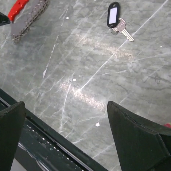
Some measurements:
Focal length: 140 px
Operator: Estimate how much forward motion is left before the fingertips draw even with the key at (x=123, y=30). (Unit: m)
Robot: About 0.170 m.
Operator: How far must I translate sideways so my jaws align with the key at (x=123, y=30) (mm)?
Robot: Approximately 101 mm right.
